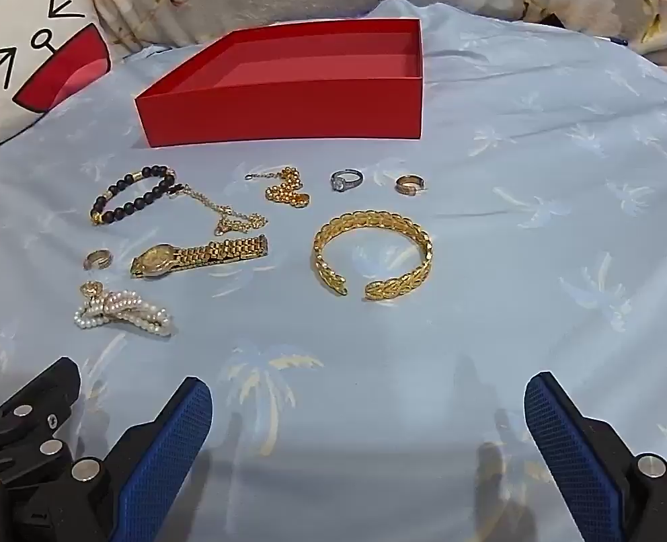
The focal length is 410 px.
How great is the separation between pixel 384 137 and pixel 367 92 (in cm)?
3.9

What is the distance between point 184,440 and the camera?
0.314ft

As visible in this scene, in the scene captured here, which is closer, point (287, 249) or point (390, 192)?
point (287, 249)

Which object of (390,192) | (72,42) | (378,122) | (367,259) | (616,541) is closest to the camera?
(616,541)

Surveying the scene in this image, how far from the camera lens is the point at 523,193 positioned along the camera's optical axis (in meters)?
0.24

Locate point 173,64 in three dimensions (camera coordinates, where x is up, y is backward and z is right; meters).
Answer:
(0.292, -0.514, -0.235)

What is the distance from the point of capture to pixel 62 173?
333mm

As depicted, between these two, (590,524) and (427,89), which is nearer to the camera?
(590,524)

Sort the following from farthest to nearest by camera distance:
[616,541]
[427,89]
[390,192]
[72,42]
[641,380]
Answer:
[72,42]
[427,89]
[390,192]
[641,380]
[616,541]

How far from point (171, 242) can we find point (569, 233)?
230 mm

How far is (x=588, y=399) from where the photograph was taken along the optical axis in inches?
5.30

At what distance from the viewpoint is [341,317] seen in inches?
7.13

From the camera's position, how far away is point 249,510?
0.399 feet

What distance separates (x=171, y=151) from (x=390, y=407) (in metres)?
0.29

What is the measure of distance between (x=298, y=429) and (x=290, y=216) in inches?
5.21

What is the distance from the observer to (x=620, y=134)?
0.965 ft

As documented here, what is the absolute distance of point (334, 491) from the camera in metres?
0.12

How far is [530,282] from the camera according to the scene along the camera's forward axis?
0.18 m

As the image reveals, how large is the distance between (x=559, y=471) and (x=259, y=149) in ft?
0.96

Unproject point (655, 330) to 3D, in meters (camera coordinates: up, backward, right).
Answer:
(-0.029, -0.151, 0.150)

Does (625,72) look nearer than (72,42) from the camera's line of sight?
Yes

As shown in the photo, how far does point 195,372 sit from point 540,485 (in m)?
0.14

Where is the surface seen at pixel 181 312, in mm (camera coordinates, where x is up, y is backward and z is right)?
(-20, -192, -74)
